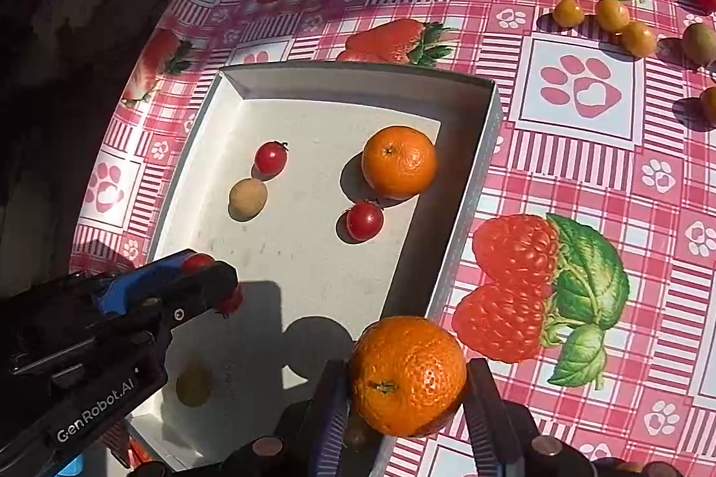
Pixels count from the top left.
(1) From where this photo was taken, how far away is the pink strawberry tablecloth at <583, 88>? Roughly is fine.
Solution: Roughly 20 cm.
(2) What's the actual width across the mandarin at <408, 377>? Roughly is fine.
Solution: Roughly 3 cm.
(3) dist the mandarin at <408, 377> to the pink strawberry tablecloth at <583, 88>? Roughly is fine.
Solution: Roughly 19 cm.
